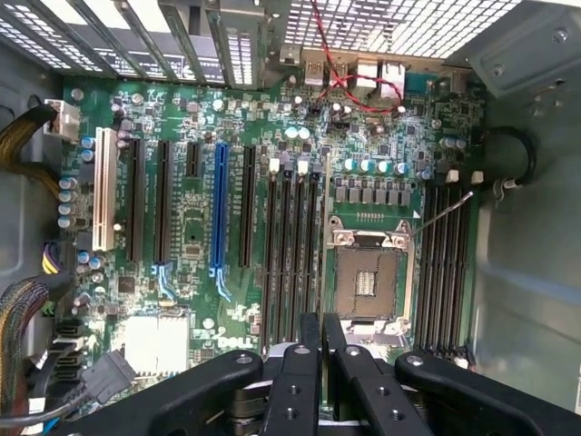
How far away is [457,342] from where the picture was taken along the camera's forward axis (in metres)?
0.291

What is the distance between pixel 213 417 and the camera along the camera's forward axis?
9.3 cm

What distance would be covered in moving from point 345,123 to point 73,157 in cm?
19.7

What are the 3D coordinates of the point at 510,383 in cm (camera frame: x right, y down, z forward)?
(15.7, 11.5, 25.1)

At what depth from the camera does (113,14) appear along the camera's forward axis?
0.172 meters

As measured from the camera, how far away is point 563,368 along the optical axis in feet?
0.678

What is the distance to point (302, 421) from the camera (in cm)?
7.4

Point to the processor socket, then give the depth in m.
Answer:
(365, 282), 0.280 m

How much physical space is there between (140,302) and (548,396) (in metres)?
0.279

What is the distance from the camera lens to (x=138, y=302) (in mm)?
265

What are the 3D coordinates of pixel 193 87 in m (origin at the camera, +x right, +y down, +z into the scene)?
(-0.070, -0.098, 0.260)

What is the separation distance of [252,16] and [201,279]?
0.180 m

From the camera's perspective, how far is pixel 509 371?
0.827ft

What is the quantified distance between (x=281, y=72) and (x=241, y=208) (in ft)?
0.345

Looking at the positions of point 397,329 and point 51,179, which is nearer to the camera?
point 51,179

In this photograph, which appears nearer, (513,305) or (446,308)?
(513,305)

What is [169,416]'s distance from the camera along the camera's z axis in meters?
0.079

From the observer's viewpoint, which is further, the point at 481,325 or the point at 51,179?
the point at 481,325
